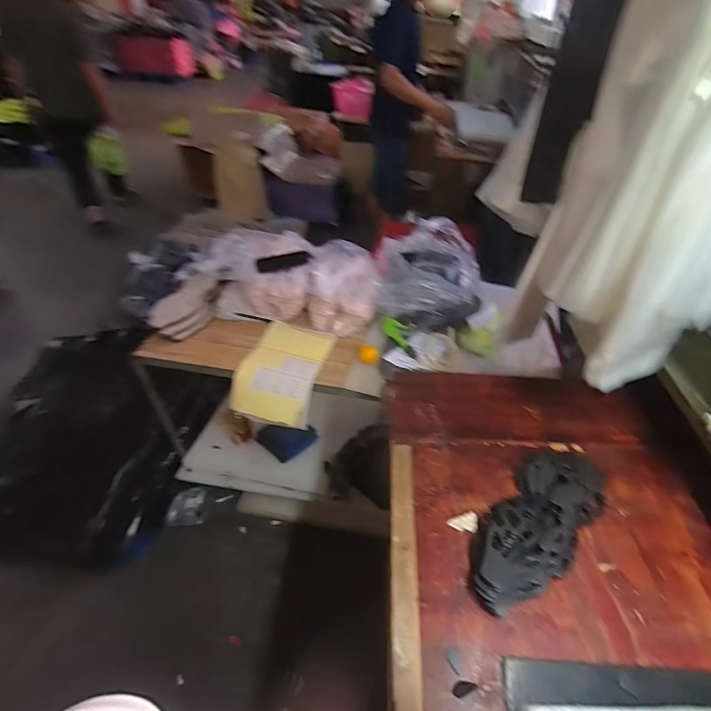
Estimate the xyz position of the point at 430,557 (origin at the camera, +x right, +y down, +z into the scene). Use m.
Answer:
(0.109, 0.290, 0.556)

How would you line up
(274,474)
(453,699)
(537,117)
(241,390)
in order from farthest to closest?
(274,474) → (241,390) → (537,117) → (453,699)

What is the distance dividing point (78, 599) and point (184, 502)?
1.332 feet

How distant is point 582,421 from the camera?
743mm

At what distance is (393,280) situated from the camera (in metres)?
1.193

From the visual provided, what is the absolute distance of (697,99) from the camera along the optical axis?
0.409 meters

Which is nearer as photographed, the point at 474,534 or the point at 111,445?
the point at 474,534

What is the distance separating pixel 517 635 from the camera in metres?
0.481

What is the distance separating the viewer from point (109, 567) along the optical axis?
1.212m

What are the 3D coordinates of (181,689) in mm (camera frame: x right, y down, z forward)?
(-471, 920, 1112)

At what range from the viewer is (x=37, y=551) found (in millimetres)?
1365

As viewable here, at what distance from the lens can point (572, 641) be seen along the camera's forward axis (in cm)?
48.0

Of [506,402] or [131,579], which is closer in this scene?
[506,402]

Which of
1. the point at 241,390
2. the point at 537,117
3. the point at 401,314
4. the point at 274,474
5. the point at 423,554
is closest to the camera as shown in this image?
the point at 423,554

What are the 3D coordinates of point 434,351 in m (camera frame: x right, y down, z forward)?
(0.230, -0.007, 1.144)

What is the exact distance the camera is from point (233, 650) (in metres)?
1.185

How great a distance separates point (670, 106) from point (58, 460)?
172.5cm

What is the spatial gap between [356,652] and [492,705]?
0.817 meters

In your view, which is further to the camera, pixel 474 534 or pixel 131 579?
pixel 131 579

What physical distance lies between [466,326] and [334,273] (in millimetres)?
440

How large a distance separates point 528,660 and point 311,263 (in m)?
1.131

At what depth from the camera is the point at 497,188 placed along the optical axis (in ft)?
2.782

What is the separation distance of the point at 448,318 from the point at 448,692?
92.1cm
